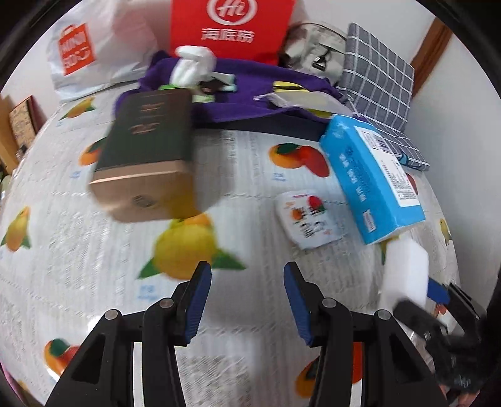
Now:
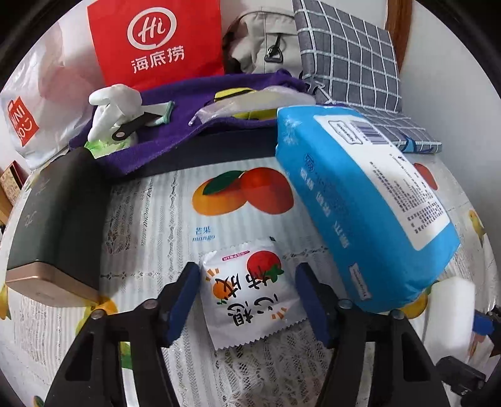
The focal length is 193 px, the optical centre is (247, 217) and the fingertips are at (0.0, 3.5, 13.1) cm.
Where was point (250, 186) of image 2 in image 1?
[304, 156]
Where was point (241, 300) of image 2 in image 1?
[307, 221]
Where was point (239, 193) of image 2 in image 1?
[298, 158]
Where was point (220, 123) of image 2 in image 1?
[295, 110]
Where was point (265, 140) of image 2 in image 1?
[316, 130]
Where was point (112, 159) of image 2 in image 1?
[207, 108]
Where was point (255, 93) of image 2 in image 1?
[309, 93]
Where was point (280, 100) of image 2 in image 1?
[329, 105]
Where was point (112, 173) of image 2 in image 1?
[202, 119]
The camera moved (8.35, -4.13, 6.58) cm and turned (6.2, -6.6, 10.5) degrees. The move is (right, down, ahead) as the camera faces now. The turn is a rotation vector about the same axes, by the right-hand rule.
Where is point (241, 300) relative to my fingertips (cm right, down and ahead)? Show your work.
Match in image 1: (307, 221)
Lens distortion: small
With the camera's turn undone = (307, 221) rotated by (-6.2, 6.6, -10.5) degrees = (334, 229)
Shift in x = 334 - 241 = 93 px
Pixels from centre = 334 - 247 = 87 px
Depth = (focal length * move right - pixels from centre * move ahead) / shift = (193 * 8.35 - 87 * 6.58) / 93 = (1611.55 - 572.46) / 93 = 1039.09 / 93 = 11.2 cm
Right of the camera ≈ -0.4 cm
Down from the camera ≈ 5.1 cm
From the fingertips = (right, down, depth) - fingertips = (-0.4, 5.1, 11.2) - (0.0, 3.5, 13.1) = (-0.4, 1.6, -1.9) cm
Would closing now pinch that exact spot? maybe
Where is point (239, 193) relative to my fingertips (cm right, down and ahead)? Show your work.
Match in image 1: (298, 158)
Lens distortion: small
With the camera's turn undone = (298, 158) rotated by (-6.2, 6.6, -10.5) degrees = (311, 168)
Shift in x = 311 - 239 = 72 px
Pixels from centre = 311 - 247 = 64 px
Depth = (focal length * move right - pixels from centre * move ahead) / shift = (193 * 8.35 - 64 * 6.58) / 72 = (1611.55 - 421.12) / 72 = 1190.43 / 72 = 16.5 cm
Right of the camera = (x - centre x) * depth / focal length = (239 - 247) * 16.5 / 193 = -0.7 cm
Down from the camera = (y - centre y) * depth / focal length = (193 - 217) * 16.5 / 193 = -2.1 cm
From the fingertips = (right, down, depth) - fingertips = (-0.7, -2.1, 16.5) - (0.0, 3.5, 13.1) = (-0.7, -5.6, 3.4) cm
Would closing now pinch that exact spot? no
